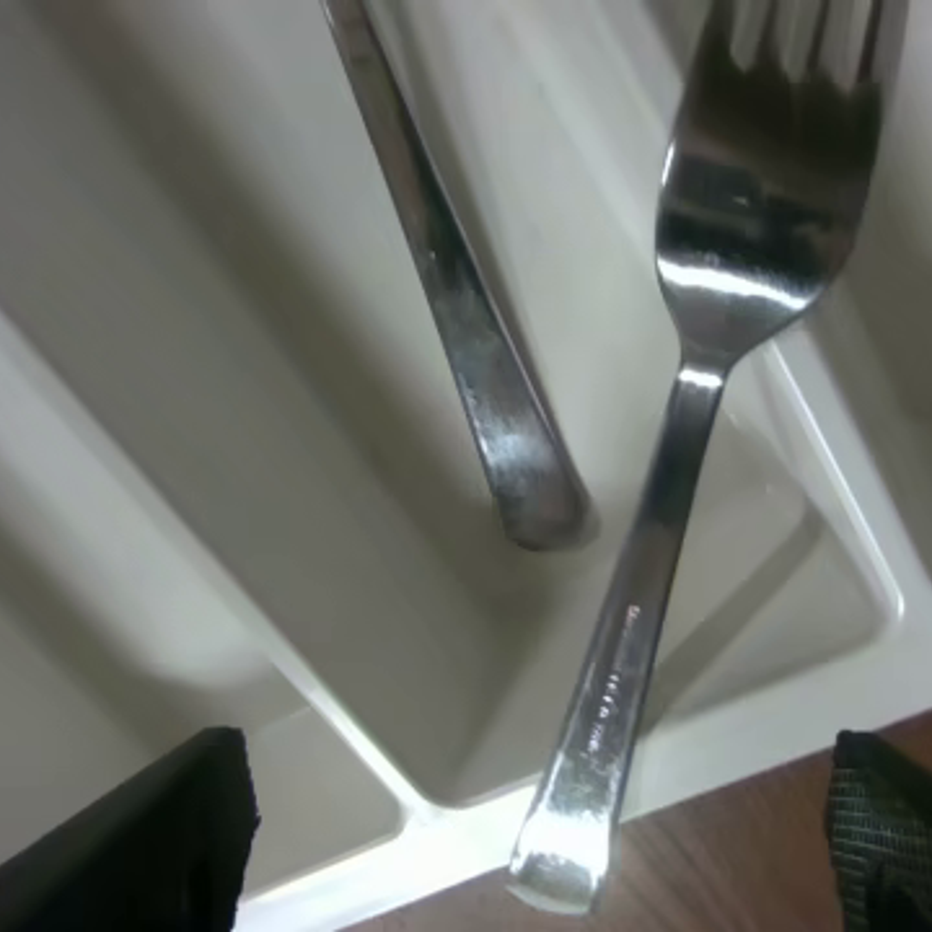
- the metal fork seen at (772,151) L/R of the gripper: right
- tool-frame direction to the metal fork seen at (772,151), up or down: up
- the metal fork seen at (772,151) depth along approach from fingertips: 0.040 meters
